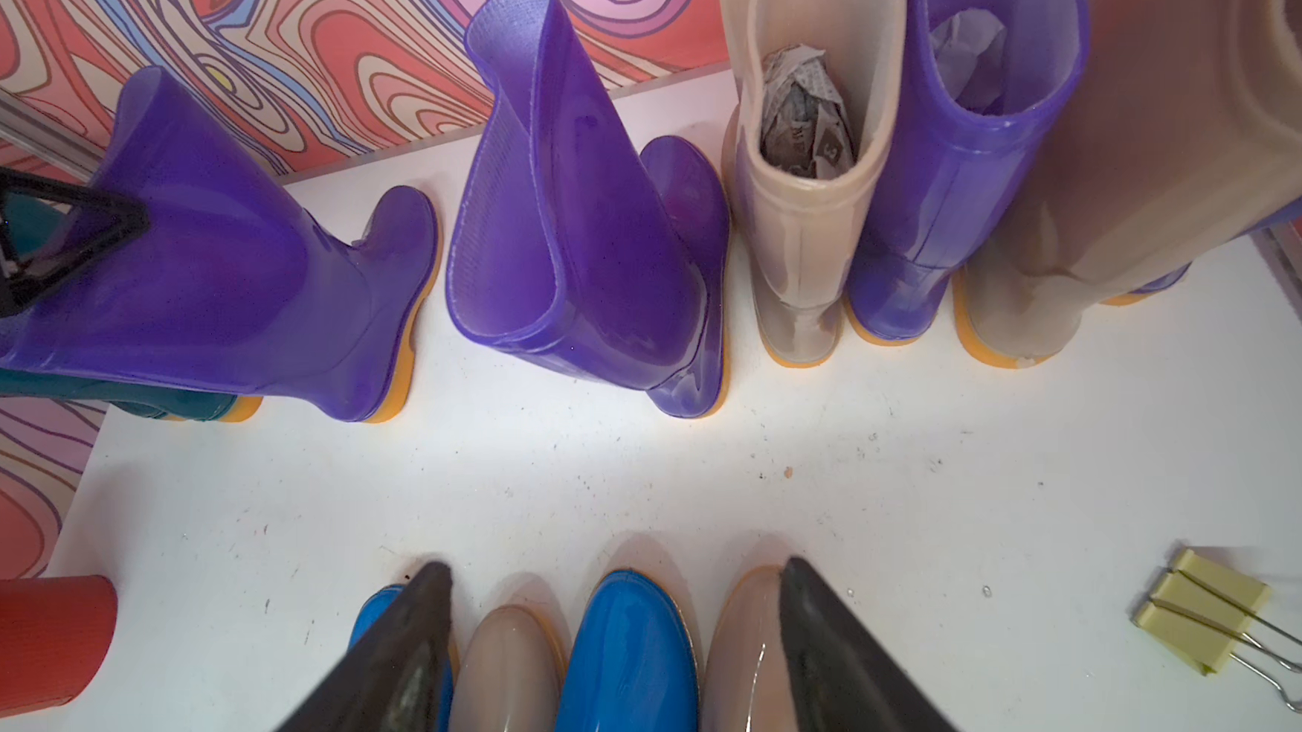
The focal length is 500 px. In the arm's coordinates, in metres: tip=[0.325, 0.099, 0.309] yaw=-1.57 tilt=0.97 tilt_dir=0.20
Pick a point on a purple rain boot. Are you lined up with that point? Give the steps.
Purple rain boot: at (237, 301)
Going straight down, the gripper lands at: (737, 581)
Error right in the image ~ -0.307 m
Error up in the image ~ 0.156 m
Image right, in the arm's axes = (cos(yaw), sin(yaw)) = (cos(-1.57), sin(-1.57)) = (0.001, -1.000)
Image up, in the arm's axes = (-sin(yaw), cos(yaw)) = (1.000, 0.001)
Move = error right * image right + error up * image up = -0.307 * (0.001, -1.000) + 0.156 * (1.000, 0.001) = (0.156, 0.307) m
New position = tip + move = (0.325, 0.099) + (0.156, 0.307) = (0.481, 0.406) m
Distance to move = sqrt(0.156**2 + 0.307**2) = 0.344 m
Lined up (within 0.02 m)? 0.344 >= 0.02, so no
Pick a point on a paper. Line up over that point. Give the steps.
Paper: at (807, 146)
Going straight down, the gripper lands at: (737, 581)
Error right in the image ~ 0.066 m
Error up in the image ~ 0.181 m
Image right, in the arm's axes = (cos(yaw), sin(yaw)) = (cos(-1.57), sin(-1.57)) = (0.001, -1.000)
Image up, in the arm's axes = (-sin(yaw), cos(yaw)) = (1.000, 0.001)
Move = error right * image right + error up * image up = 0.066 * (0.001, -1.000) + 0.181 * (1.000, 0.001) = (0.181, -0.066) m
New position = tip + move = (0.325, 0.099) + (0.181, -0.066) = (0.506, 0.033) m
Distance to move = sqrt(0.181**2 + (-0.066)**2) = 0.193 m
Lined up before the move (within 0.02 m)? 0.193 >= 0.02, so no
